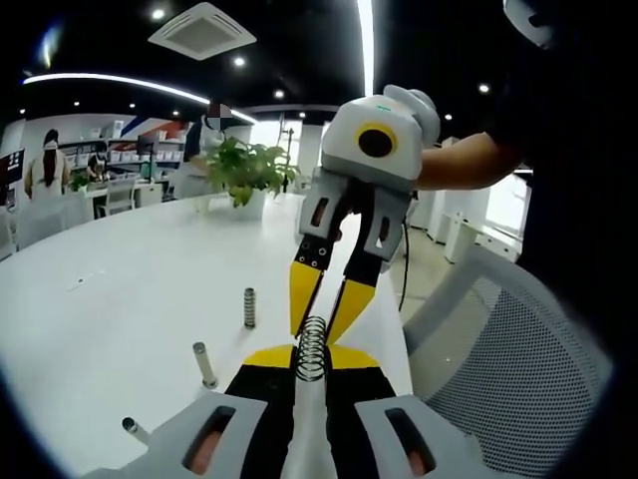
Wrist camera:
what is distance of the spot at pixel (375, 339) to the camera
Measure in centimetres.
Its depth is about 26.3 cm.
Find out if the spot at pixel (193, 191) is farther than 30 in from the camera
Yes
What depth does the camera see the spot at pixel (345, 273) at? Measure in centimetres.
I'd estimate 13.8 cm.
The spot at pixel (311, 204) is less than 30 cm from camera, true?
Yes
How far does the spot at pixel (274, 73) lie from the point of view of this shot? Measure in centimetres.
Roughly 294.0 cm.
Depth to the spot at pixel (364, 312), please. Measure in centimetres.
The camera is 32.2 cm from the spot at pixel (364, 312).
